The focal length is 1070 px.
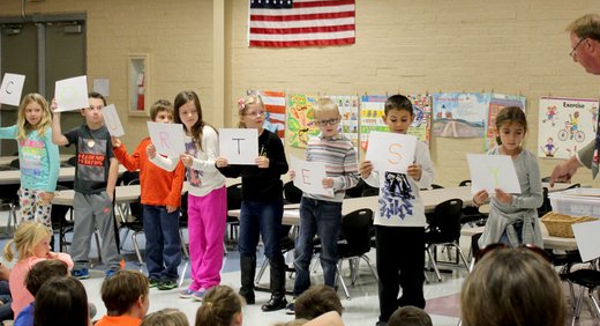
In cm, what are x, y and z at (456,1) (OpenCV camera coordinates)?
(193, -198, 1315)

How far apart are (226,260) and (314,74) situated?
4.11 m

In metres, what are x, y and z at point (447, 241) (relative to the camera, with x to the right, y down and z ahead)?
(1.28, 0.68, 9.32)

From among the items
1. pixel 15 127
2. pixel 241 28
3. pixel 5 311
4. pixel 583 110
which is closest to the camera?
pixel 5 311

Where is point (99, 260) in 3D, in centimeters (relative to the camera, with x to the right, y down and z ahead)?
(-204, 100, 1103)

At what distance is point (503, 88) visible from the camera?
12.8 m

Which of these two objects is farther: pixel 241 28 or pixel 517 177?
pixel 241 28

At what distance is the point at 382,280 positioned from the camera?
24.3ft

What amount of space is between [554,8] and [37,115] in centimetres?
605

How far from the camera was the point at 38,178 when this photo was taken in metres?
9.74

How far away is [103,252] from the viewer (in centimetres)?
1015

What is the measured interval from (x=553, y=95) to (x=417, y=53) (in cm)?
198

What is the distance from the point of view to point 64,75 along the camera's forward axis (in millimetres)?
17688

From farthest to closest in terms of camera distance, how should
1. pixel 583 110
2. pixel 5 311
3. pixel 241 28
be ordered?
pixel 241 28 → pixel 583 110 → pixel 5 311

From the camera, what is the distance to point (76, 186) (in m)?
10.1

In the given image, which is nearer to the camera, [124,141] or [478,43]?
[478,43]

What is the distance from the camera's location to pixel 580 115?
12.1 meters

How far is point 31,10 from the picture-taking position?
1796cm

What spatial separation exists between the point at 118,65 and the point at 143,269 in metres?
6.88

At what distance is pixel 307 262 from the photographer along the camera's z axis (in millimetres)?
8394

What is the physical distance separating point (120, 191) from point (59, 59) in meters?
7.08

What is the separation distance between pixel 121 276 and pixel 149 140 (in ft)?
15.2

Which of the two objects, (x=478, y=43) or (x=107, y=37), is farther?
(x=107, y=37)
